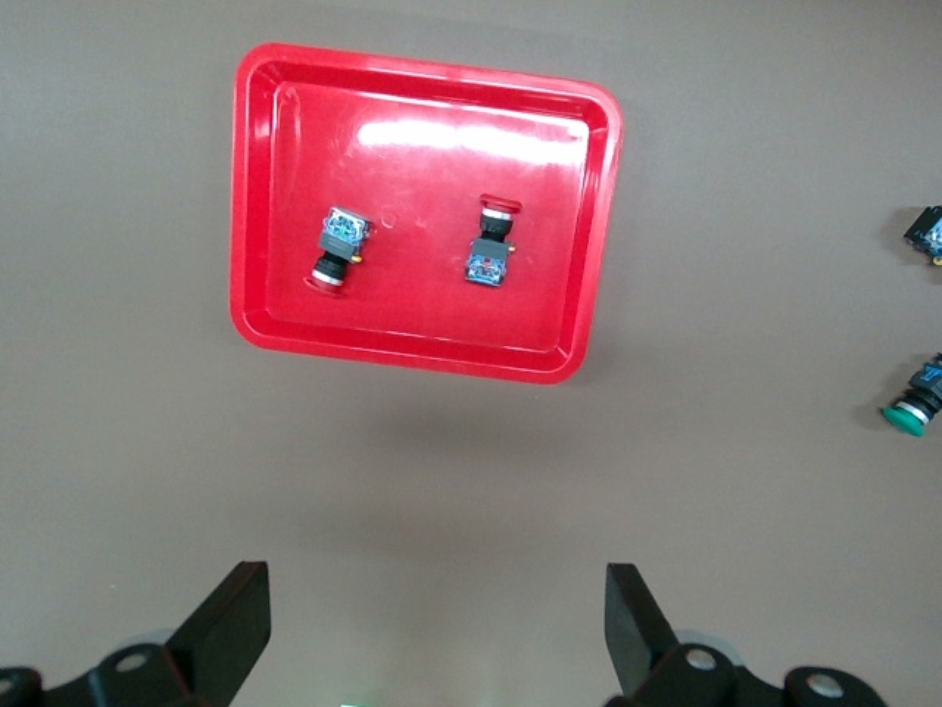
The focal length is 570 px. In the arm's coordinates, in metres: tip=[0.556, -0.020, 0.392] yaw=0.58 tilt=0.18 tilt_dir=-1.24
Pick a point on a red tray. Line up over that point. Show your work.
Red tray: at (393, 140)
Spot straight below the gripper: (482, 315)
Gap right in the image: about -0.078 m
Gap up in the image: about 0.161 m
Image right, in the arm's axes = (cos(yaw), sin(yaw)) = (cos(0.58), sin(0.58)) = (0.836, 0.548)
Image up, in the arm's axes = (-sin(yaw), cos(yaw)) = (-0.548, 0.836)
Move = gap right * image right + gap up * image up = -0.078 * (0.836, 0.548) + 0.161 * (-0.548, 0.836) = (-0.153, 0.092) m
Target = tip + move = (0.556, -0.020) + (-0.153, 0.092) = (0.403, 0.072) m
Length of the move = sqrt((-0.153)^2 + 0.092^2) = 0.179 m
Lined up before the move (within 0.02 m)? 0.179 >= 0.02, so no
